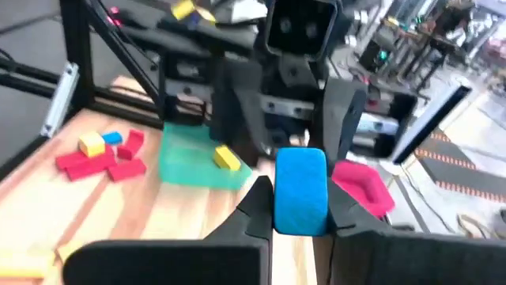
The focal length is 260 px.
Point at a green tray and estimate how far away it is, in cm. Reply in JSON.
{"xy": [188, 169], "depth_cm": 47.9}
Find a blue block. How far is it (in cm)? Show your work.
Position in the image: (301, 195)
Edges: (300, 234), (302, 148)
Span in pixels = √((302 − 300)² + (234 − 148)²) = 86 px
True span ≈ 2.5 cm
Distance from the camera = focal length × true span ÷ span in pixels = 260 × 2.5 ÷ 86 = 7.6 cm
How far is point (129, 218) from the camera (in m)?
0.421
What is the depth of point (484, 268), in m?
0.035
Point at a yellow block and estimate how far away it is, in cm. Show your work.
Position in the image: (92, 143)
Edges: (79, 148), (104, 140)
Span in pixels = √((104 − 79)² + (148 − 140)²) = 26 px
True span ≈ 4.8 cm
Distance from the camera = focal length × true span ÷ span in pixels = 260 × 4.8 ÷ 26 = 48.0 cm
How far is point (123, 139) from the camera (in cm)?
54.2
